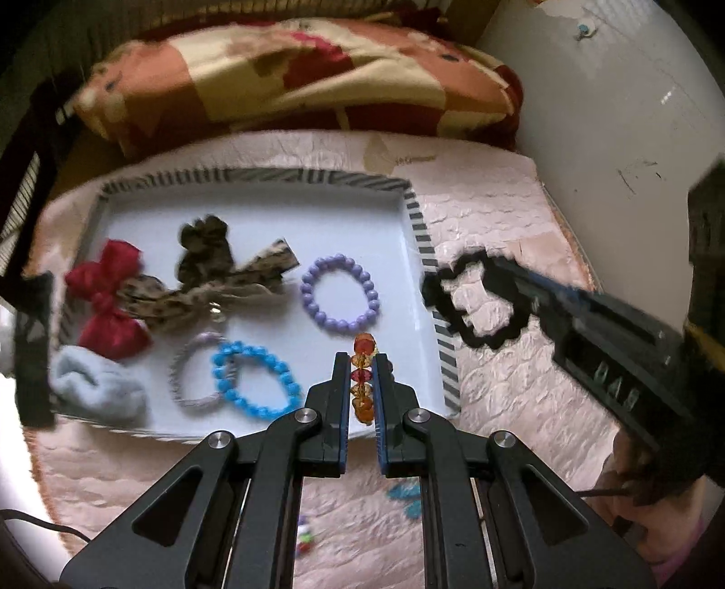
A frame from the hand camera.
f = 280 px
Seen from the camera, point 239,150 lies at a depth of 0.240 m.
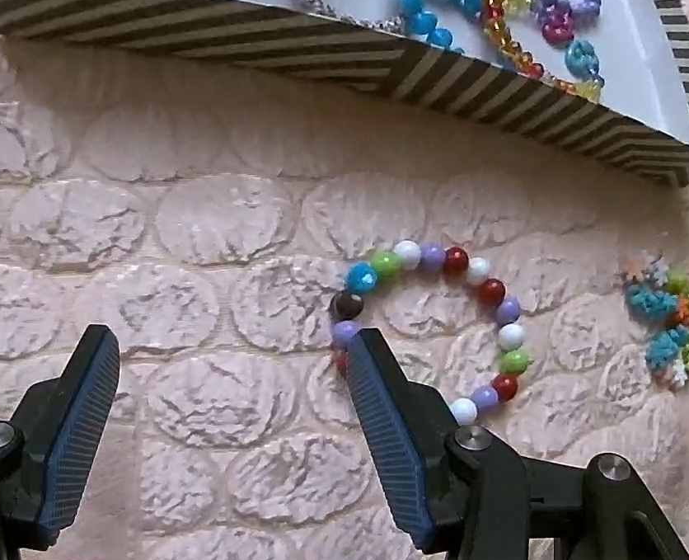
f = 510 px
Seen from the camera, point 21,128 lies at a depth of 0.133 m.
